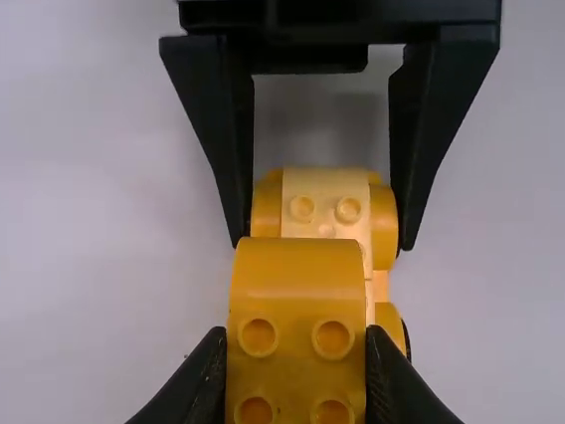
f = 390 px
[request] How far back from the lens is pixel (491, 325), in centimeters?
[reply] about 16.1 centimeters
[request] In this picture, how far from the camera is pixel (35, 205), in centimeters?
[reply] about 17.9 centimeters
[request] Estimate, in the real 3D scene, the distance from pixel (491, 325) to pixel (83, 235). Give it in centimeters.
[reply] about 18.2 centimeters
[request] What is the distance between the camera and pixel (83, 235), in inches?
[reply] about 6.9 inches
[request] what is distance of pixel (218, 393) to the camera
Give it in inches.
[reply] about 3.2 inches
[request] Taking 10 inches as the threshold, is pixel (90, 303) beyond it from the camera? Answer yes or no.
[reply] no
